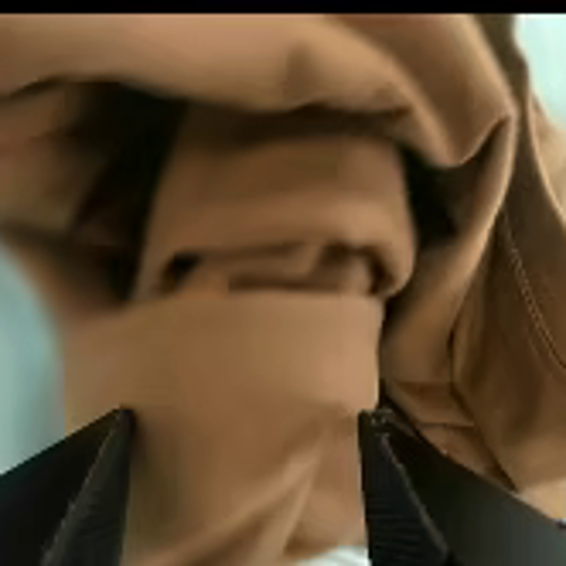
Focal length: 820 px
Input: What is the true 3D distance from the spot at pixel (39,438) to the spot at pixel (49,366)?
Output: 0.020 metres.
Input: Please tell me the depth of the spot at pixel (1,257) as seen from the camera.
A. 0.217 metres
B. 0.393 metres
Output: A. 0.217 metres
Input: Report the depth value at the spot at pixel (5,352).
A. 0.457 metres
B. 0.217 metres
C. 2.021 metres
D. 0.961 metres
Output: B. 0.217 metres
